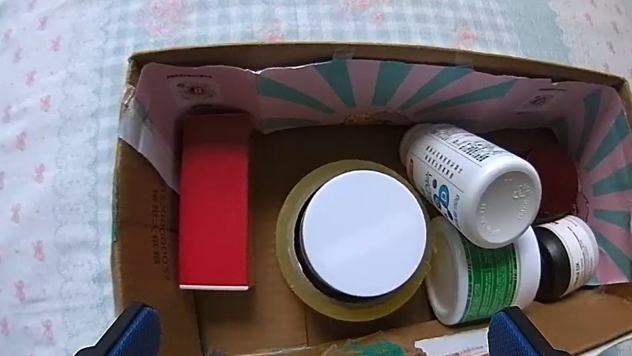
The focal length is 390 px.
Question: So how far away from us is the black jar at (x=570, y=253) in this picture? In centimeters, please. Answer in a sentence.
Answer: The estimated depth of the black jar at (x=570, y=253) from the camera is 21.7 cm.

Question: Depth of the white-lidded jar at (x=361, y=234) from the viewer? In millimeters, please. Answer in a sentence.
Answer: From the lens, the white-lidded jar at (x=361, y=234) is about 200 mm away.

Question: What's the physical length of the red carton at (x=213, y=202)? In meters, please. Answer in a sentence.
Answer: Along its longest axis, the red carton at (x=213, y=202) measures 0.100 m.

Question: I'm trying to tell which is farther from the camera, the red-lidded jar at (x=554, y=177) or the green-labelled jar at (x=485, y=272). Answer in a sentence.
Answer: Of the pair the red-lidded jar at (x=554, y=177) and the green-labelled jar at (x=485, y=272), the one farther out is the red-lidded jar.

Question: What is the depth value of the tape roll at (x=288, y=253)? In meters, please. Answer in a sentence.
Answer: The distance between the lens and the tape roll at (x=288, y=253) is 0.209 m.

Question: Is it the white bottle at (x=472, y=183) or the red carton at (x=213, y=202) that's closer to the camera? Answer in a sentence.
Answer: Of the white bottle at (x=472, y=183) and the red carton at (x=213, y=202), the one in front from the camera's view is the white bottle.

